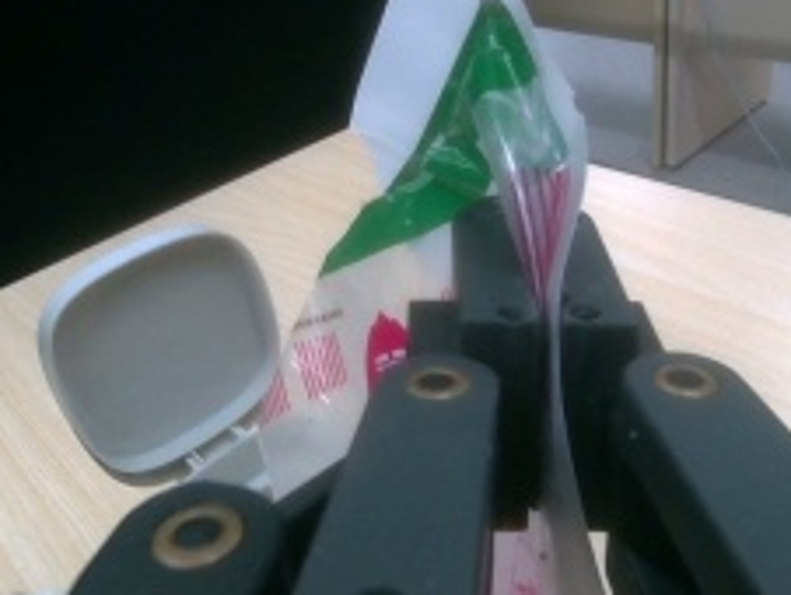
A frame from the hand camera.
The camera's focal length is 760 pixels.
the white lid width, estimated:
0.074 meters
